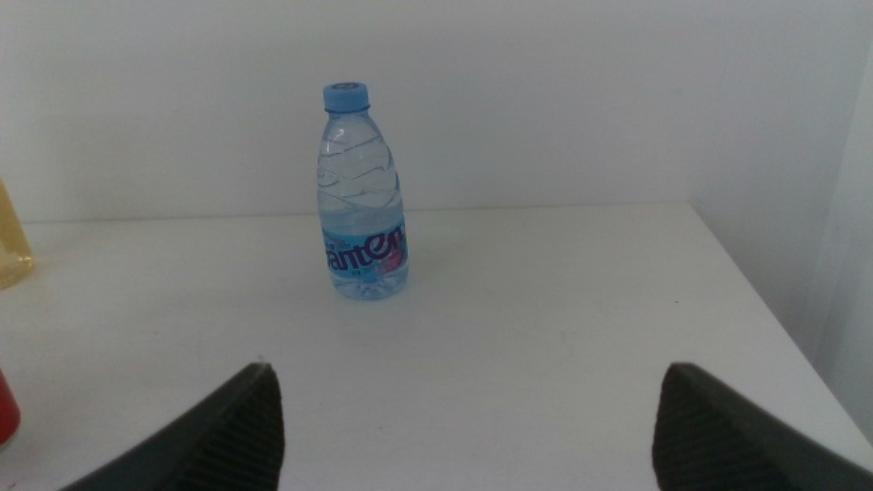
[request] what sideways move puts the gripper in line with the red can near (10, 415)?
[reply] left: 25.9cm
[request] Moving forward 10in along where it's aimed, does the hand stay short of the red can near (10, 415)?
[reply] no
